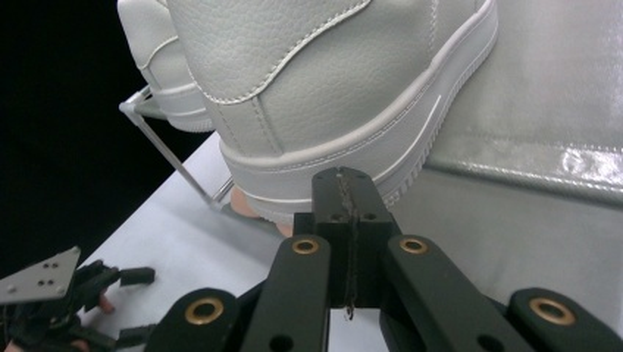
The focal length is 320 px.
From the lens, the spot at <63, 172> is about 110 cm away.
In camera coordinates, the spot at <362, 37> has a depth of 9 cm.
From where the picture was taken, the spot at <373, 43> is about 11 cm away.
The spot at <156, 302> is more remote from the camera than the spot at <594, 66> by 24 cm.
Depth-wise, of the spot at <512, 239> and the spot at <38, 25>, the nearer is the spot at <512, 239>.
